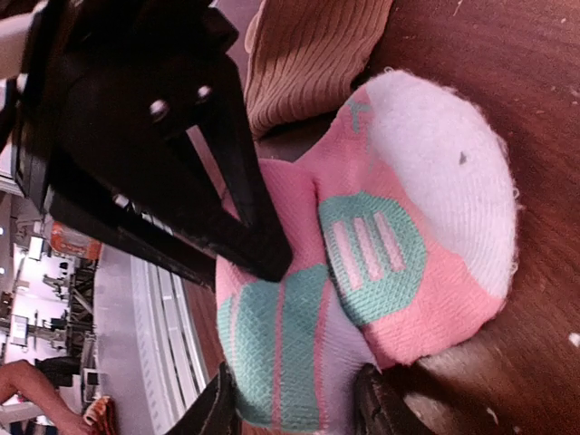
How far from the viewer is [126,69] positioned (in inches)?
2.48

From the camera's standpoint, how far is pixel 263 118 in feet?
0.510

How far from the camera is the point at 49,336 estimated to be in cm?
244.4

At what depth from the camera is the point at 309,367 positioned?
0.248ft

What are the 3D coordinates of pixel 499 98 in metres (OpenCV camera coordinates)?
(0.063, -0.036, 0.075)

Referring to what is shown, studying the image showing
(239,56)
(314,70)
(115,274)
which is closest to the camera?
(314,70)

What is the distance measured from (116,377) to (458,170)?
488 millimetres

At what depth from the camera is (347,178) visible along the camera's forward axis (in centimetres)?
10.4

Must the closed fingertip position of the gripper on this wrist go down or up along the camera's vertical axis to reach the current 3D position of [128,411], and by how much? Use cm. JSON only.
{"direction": "down", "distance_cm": 19.4}

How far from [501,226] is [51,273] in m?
4.168

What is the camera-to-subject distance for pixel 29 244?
2819 millimetres

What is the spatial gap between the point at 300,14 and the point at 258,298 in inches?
5.12

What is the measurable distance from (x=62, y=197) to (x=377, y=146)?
0.101 metres

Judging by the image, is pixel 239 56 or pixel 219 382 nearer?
pixel 219 382

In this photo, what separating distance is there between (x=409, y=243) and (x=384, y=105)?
0.140ft

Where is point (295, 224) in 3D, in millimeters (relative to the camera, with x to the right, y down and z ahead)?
(0, 3, 103)

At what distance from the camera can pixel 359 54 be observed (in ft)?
0.397

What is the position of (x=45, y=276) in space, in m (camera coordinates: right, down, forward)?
(-2.999, 0.740, 2.811)

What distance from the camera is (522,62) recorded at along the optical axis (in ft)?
0.226

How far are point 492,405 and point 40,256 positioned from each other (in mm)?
4306

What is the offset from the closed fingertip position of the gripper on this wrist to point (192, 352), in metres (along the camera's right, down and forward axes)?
(-0.070, 0.037, 0.092)

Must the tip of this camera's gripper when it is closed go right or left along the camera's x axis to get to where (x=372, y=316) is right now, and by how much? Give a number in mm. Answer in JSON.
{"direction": "right", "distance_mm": 21}

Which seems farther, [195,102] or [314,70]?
[314,70]

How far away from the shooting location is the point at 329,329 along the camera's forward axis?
0.083 metres

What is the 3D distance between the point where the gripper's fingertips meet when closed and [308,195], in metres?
0.064

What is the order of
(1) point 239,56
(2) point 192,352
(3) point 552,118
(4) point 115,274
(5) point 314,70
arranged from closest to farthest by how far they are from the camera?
(3) point 552,118, (5) point 314,70, (2) point 192,352, (1) point 239,56, (4) point 115,274

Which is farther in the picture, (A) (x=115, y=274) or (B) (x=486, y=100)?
(A) (x=115, y=274)
